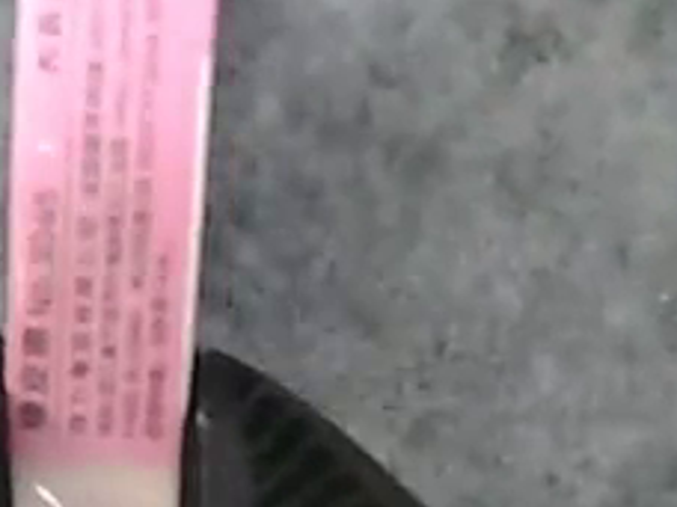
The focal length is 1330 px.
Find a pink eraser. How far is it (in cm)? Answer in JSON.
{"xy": [114, 123], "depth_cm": 11.1}
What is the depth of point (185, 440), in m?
0.118
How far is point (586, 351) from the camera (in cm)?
12.3
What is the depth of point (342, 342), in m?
0.124
